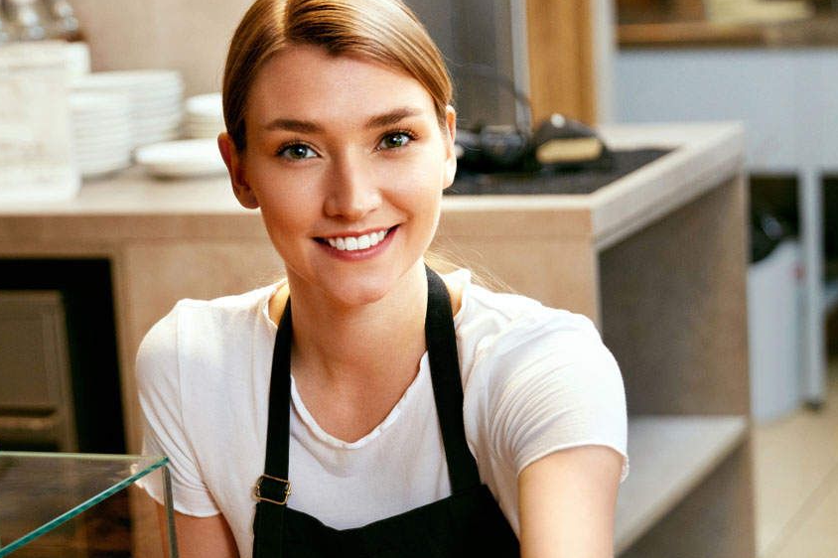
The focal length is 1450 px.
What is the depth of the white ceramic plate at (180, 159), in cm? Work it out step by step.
Edge pixels: (136, 163), (222, 157)
Real span ≈ 14.2 cm
Span in the image = √((222 - 136)² + (163 - 157)²) = 86 px
Depth = focal length × real span / span in the image = 1450 × 14.2 / 86 = 239.4 cm
